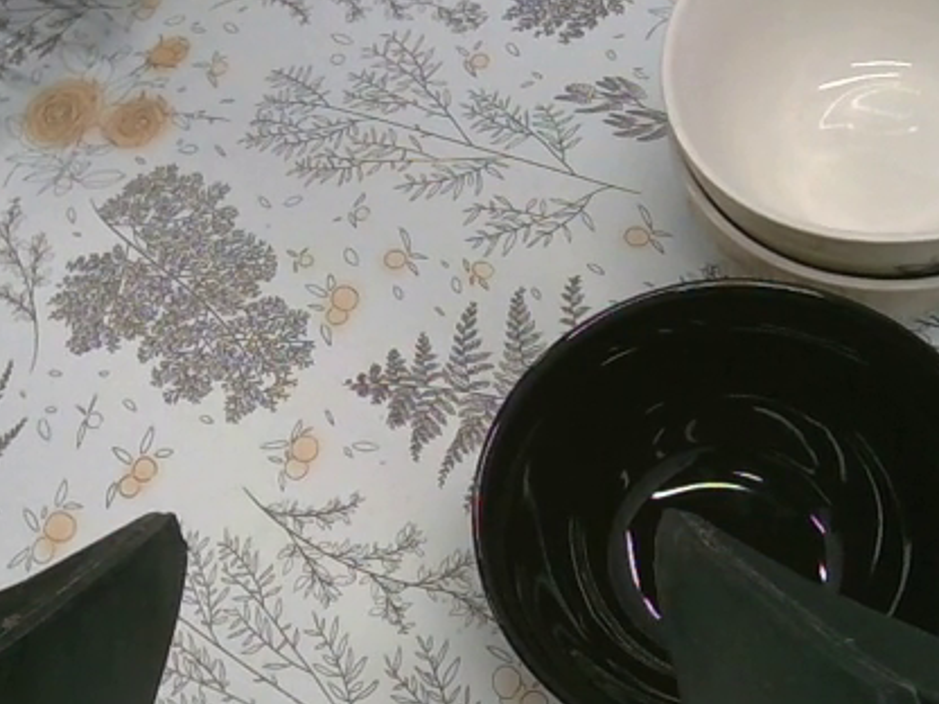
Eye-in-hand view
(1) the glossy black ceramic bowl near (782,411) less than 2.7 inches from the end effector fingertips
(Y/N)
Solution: N
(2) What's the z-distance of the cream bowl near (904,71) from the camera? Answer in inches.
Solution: 10.3
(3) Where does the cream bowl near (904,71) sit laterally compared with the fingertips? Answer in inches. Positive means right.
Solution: 5.6
